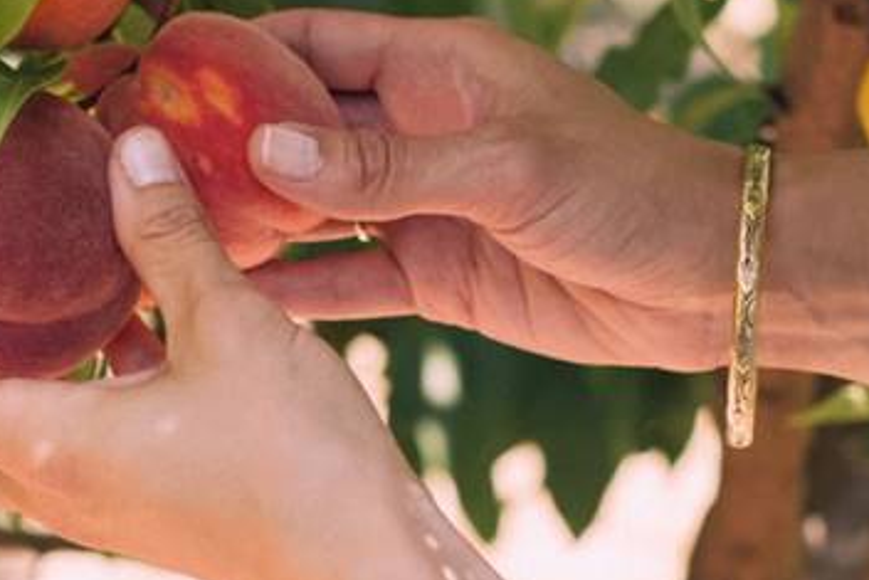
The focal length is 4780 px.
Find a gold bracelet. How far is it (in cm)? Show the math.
Position in the image: (746, 294)
Opposite edges: (736, 447), (759, 141)
Apparent size = √((759 - 736)² + (447 - 141)²) = 307 px
Physical size ≈ 7.6 cm
Distance from the camera = focal length × physical size / apparent size = 4780 × 7.6 / 307 = 118.3 cm
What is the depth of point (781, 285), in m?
1.196
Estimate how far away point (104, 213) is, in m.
1.083
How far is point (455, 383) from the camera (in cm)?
171.1
